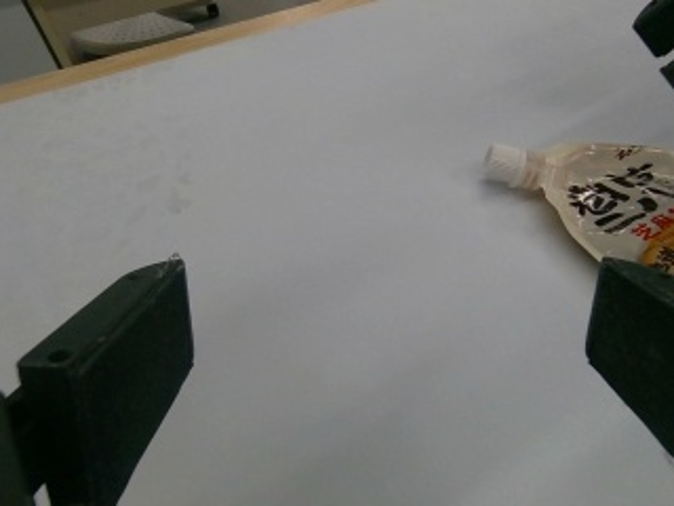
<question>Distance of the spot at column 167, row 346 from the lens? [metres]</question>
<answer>Roughly 0.084 metres from the viewpoint.</answer>
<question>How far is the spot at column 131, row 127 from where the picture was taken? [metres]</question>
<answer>It's about 0.299 metres away.</answer>
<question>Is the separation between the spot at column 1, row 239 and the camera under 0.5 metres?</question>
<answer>yep</answer>
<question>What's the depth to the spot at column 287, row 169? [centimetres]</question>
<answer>It's roughly 25.8 centimetres from the lens.</answer>
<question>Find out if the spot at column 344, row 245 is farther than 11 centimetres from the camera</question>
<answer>yep</answer>
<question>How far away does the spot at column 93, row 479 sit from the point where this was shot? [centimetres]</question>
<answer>Somewhere near 6.5 centimetres.</answer>
